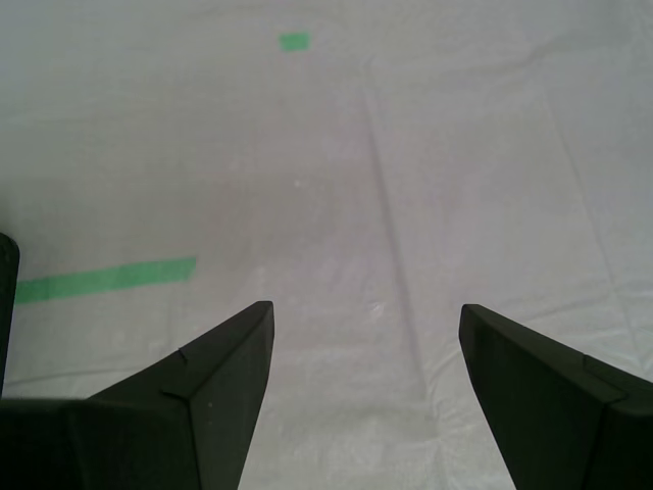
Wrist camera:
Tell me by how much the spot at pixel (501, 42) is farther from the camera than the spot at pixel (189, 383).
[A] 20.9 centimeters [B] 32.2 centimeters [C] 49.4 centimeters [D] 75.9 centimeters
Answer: B
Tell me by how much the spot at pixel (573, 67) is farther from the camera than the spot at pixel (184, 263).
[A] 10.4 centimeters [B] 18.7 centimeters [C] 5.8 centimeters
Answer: C
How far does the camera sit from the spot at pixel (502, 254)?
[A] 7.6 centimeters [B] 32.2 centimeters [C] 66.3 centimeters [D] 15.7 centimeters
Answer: B
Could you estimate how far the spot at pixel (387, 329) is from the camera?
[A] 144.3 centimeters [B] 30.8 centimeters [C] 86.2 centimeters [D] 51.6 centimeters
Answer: B
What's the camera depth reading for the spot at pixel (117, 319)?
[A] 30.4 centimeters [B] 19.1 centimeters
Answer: A
